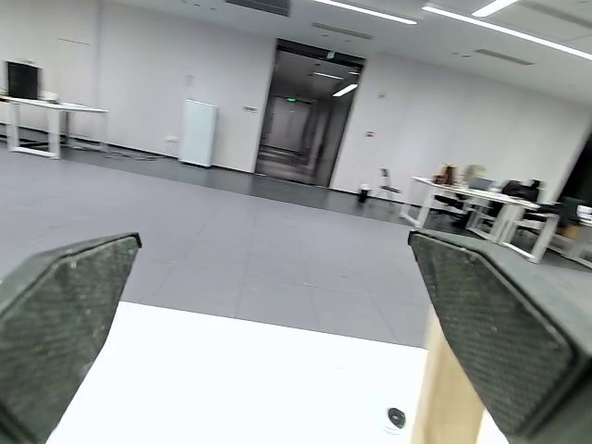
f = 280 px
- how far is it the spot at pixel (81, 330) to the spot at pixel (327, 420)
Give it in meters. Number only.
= 0.363
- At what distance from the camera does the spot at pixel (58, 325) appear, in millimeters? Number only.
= 61
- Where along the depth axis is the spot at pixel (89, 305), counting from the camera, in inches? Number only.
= 2.9
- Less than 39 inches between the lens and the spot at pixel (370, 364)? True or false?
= True.
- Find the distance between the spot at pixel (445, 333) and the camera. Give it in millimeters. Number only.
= 81
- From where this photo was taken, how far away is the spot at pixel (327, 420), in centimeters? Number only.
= 34.8
